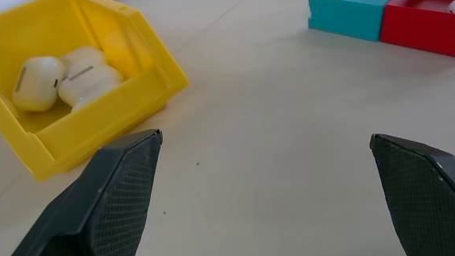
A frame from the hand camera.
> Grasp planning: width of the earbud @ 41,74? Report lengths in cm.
Around 3.7 cm across.
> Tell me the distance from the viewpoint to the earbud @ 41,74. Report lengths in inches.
11.4 in, roughly.
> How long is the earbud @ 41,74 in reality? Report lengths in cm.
It's 5.4 cm long.
